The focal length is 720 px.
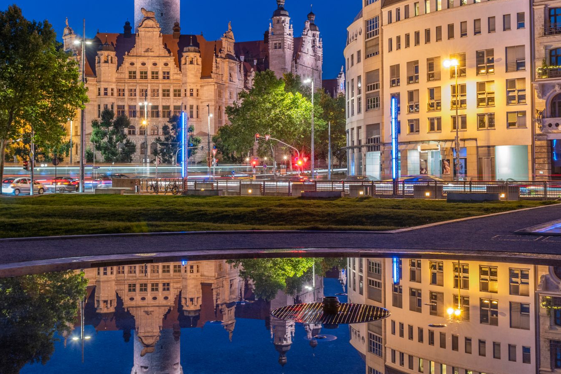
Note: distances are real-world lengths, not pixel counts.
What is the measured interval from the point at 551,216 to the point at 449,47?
44.9m

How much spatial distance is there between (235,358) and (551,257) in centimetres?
972

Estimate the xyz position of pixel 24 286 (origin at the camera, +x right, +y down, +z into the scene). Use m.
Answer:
(-4.48, 1.74, 12.75)

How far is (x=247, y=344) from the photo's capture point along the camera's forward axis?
29.1 ft

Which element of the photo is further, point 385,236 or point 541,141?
point 541,141

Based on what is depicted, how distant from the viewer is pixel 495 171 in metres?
65.8

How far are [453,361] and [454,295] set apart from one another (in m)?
4.00

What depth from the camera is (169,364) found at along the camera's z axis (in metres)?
7.90

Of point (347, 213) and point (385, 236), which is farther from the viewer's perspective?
point (347, 213)

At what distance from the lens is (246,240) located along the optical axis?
2041cm

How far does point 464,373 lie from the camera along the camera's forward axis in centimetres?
713

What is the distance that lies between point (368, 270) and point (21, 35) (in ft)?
148

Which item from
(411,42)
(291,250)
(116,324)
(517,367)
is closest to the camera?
(517,367)

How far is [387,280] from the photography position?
1342 cm

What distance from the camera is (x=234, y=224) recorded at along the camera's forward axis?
82.6ft

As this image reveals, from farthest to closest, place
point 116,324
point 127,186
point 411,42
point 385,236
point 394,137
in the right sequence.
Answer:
1. point 411,42
2. point 127,186
3. point 394,137
4. point 385,236
5. point 116,324

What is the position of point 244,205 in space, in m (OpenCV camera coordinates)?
(-1.67, 0.83, 33.38)

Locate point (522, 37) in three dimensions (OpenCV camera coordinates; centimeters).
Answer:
(2183, -1346, 6414)

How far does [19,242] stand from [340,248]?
29.6 feet

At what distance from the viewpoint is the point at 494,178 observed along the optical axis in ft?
212

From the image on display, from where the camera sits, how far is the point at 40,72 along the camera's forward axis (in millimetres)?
53389

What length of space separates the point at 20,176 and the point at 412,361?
256ft

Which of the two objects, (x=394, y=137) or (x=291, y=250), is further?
(x=394, y=137)
